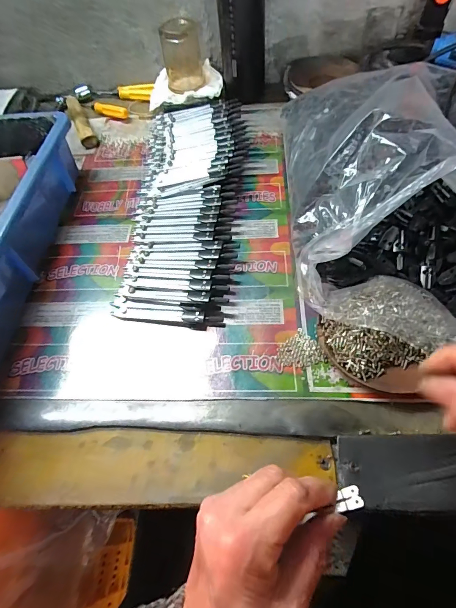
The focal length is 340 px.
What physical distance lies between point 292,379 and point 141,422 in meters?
0.135

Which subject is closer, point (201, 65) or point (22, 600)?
point (22, 600)

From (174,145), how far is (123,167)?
0.266ft

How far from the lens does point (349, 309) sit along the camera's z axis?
302 mm

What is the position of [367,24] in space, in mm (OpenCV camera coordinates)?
(207, -415, 499)

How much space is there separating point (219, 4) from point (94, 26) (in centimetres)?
19.7

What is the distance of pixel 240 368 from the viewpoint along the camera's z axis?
30.8cm

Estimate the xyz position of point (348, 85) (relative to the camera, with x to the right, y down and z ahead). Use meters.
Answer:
(0.130, -0.236, 0.362)

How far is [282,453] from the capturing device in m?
0.268

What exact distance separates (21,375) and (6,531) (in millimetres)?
274

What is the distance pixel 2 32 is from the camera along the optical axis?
51.5cm

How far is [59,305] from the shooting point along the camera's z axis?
1.193 ft

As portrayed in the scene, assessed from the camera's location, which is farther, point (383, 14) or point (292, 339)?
point (383, 14)

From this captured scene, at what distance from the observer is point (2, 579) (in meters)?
0.398

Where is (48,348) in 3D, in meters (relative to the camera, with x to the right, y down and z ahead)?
(-0.179, 0.044, 0.336)

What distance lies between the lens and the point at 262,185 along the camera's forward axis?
43.9cm

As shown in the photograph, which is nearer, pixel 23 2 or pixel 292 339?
pixel 292 339

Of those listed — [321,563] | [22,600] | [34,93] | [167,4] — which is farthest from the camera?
[34,93]

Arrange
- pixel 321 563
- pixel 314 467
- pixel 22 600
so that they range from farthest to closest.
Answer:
pixel 22 600 > pixel 314 467 > pixel 321 563

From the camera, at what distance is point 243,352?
316 mm

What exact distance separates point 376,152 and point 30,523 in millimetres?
611

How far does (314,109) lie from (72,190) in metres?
0.321

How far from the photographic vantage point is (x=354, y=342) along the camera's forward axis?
0.946ft
